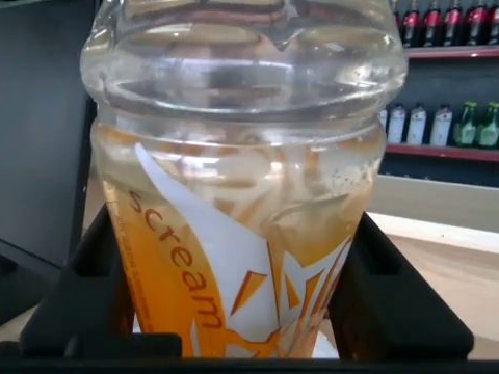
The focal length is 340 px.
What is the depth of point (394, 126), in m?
1.66
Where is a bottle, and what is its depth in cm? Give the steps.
Pixel: (439, 135)
Edges: (437, 145), (446, 105)
Size in the image = sqrt((446 - 437)^2 + (145 - 105)^2) = 41 px
True size: about 19.0 cm
Depth = focal length * true size / size in the image = 340 * 19.0 / 41 = 157.6 cm
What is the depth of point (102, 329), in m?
0.07
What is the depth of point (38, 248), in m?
0.34
